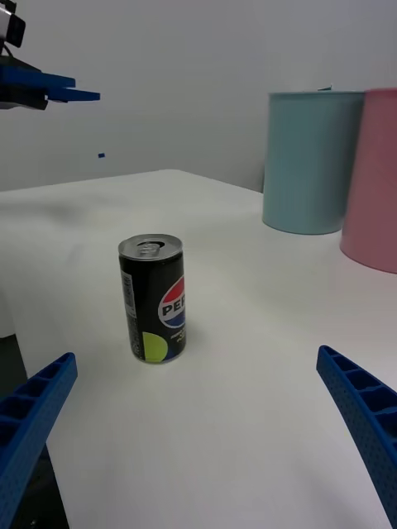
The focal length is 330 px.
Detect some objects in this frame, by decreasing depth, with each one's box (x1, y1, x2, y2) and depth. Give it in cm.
teal bucket: [263, 91, 364, 235], 49.0 cm
pink bucket: [341, 89, 397, 274], 43.2 cm
black pepsi can: [118, 234, 186, 364], 24.2 cm

